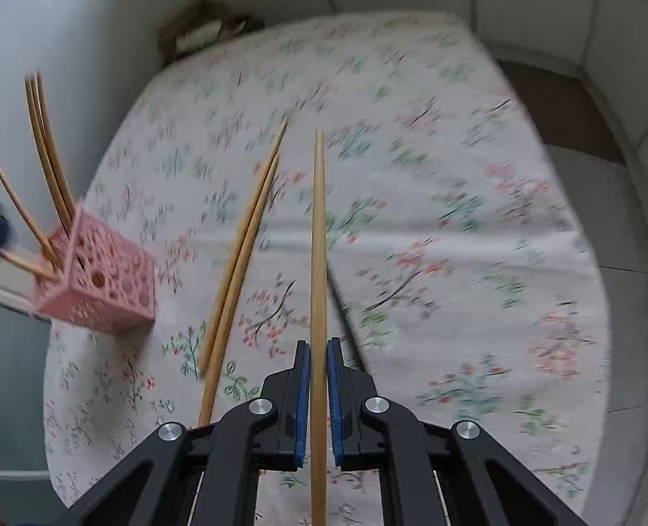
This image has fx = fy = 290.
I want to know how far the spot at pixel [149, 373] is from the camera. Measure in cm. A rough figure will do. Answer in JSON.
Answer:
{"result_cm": 19}
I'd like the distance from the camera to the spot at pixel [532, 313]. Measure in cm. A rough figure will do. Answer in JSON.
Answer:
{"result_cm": 14}
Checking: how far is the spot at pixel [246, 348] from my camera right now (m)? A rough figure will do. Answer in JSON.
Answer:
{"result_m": 0.18}
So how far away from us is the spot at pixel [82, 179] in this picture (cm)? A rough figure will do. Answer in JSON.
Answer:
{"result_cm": 41}
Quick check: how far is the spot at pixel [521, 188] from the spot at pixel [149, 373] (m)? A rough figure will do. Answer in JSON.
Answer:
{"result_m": 0.31}
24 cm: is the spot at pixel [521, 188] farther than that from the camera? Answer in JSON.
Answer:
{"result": false}
